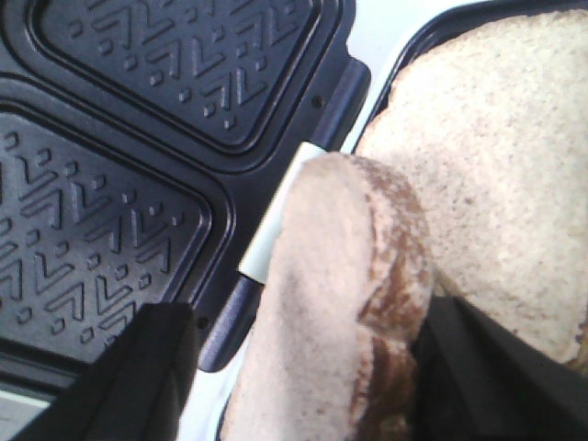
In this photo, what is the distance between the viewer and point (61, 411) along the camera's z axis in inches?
2.99

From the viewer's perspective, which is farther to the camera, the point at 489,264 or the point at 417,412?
the point at 489,264

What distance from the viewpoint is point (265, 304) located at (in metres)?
0.16

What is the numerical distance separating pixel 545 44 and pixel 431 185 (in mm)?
64

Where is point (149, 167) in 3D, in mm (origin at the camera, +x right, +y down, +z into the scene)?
(-66, -19, 209)

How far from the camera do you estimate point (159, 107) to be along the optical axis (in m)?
0.21

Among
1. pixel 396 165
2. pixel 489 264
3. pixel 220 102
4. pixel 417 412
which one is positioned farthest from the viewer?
pixel 220 102

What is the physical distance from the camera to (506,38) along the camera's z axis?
18.0 cm

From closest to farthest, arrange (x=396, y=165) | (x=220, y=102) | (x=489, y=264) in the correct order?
1. (x=489, y=264)
2. (x=396, y=165)
3. (x=220, y=102)

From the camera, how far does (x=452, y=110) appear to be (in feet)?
0.60

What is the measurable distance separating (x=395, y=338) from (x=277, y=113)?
0.530 ft

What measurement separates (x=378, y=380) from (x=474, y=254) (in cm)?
7.3

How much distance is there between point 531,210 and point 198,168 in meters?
0.14

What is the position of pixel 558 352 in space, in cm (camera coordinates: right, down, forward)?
(6.7, 3.6, 11.4)

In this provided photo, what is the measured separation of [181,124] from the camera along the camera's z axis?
0.21 m

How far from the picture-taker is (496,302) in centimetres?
13.1

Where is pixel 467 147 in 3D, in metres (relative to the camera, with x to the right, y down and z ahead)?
(0.064, -0.023, 0.167)

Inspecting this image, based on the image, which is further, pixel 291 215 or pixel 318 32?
pixel 318 32

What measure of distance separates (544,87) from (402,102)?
62 mm

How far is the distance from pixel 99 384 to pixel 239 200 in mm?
149

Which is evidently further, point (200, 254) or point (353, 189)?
point (200, 254)

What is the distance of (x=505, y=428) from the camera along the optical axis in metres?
0.07

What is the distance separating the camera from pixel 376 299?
0.301ft
